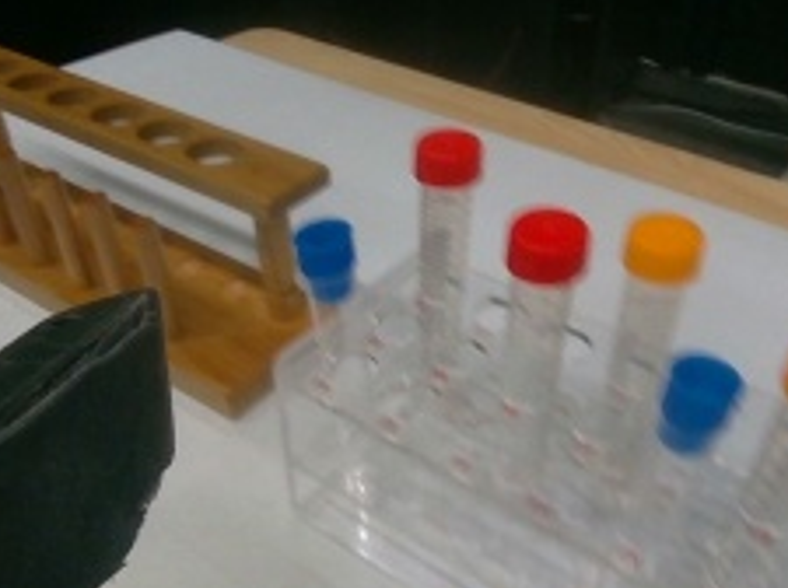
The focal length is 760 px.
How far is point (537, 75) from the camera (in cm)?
169.7
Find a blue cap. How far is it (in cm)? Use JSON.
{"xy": [702, 390], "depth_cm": 16.0}
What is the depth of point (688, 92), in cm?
217.6
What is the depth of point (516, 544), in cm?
24.2
